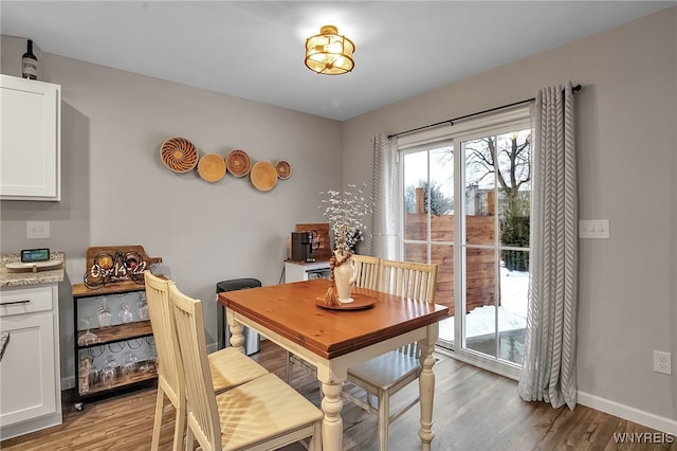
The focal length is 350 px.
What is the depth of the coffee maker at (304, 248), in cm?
356.1
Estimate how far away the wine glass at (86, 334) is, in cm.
237.7
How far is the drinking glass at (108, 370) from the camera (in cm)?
258.2
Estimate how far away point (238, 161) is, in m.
3.396
